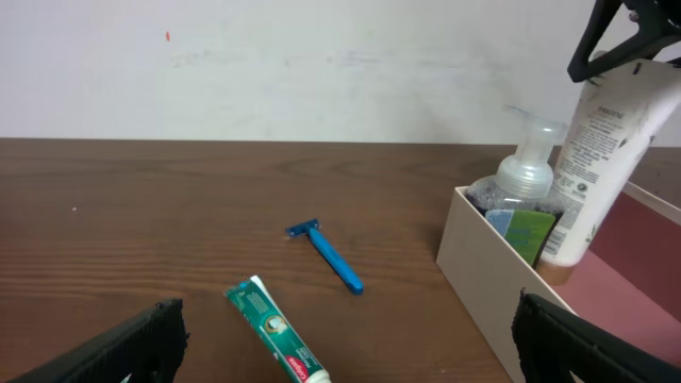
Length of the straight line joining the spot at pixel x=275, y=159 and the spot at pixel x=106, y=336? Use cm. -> Around 49.5cm, point to point.
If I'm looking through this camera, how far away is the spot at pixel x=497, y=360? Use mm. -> The camera is 272mm from the spot at pixel x=497, y=360.
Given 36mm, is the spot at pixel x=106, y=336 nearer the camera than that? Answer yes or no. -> No.
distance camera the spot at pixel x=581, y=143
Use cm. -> Estimated at 29.0cm.
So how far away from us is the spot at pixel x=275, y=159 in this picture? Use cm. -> About 55.3cm from the camera.
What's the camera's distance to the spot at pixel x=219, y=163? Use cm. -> Roughly 53.3cm.
